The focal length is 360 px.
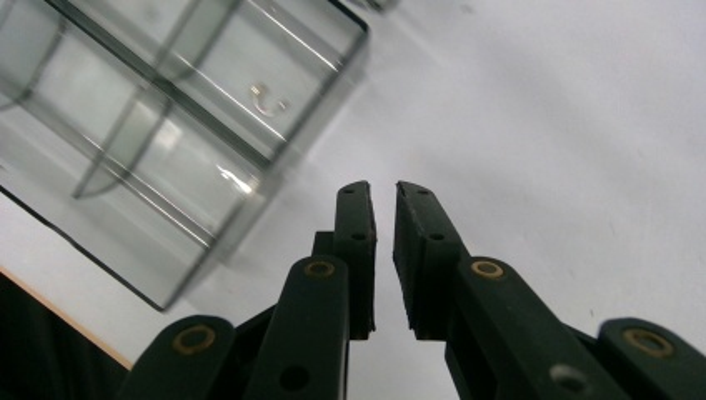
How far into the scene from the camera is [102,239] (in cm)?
17.4

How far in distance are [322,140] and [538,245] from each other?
10.6 centimetres

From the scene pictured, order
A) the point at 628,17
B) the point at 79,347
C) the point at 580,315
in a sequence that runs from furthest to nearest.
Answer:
1. the point at 79,347
2. the point at 580,315
3. the point at 628,17

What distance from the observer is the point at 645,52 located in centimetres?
14.2

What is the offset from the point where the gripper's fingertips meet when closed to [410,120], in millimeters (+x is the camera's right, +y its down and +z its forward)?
(16, -40, 41)

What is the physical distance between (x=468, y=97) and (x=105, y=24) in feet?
0.522

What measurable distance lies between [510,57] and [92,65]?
0.180 meters

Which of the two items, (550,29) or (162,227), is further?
(162,227)

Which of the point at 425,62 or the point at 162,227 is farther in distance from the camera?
the point at 162,227

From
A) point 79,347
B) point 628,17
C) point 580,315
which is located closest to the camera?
point 628,17

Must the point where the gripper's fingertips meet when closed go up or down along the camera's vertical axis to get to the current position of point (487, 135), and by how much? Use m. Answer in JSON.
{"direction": "up", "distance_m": 0.033}

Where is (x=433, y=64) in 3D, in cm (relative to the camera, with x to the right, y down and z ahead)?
(3.4, -5.6, 14.9)

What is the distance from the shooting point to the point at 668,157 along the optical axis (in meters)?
0.148

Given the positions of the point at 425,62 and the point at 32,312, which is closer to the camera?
the point at 425,62

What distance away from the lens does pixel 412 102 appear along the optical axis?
15.2cm

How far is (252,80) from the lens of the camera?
0.155 metres

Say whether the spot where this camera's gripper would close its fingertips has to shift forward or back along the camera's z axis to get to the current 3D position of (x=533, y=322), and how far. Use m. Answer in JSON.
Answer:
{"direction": "back", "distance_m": 0.058}

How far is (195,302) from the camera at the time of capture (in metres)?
0.177

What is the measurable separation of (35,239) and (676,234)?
11.62 inches

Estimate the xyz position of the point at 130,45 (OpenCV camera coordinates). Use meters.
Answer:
(-0.097, -0.067, 0.157)

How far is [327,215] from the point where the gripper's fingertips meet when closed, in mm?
55

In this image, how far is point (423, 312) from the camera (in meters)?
0.077

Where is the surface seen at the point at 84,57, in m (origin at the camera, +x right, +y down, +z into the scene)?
(-0.119, -0.063, 0.159)

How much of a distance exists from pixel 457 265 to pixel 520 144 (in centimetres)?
10.2

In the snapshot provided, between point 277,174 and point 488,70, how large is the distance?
0.100m

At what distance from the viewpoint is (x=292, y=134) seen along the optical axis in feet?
0.519

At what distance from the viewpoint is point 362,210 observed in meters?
0.085
